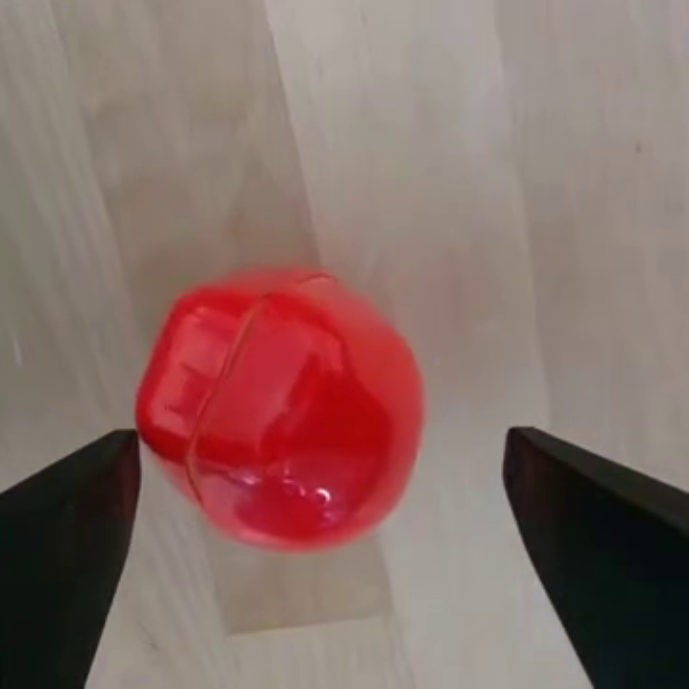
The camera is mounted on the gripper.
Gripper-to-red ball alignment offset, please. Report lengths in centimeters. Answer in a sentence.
Aiming the tool tip at the red ball without moving forward requires 0.7 centimeters to the left and 1.1 centimeters up.
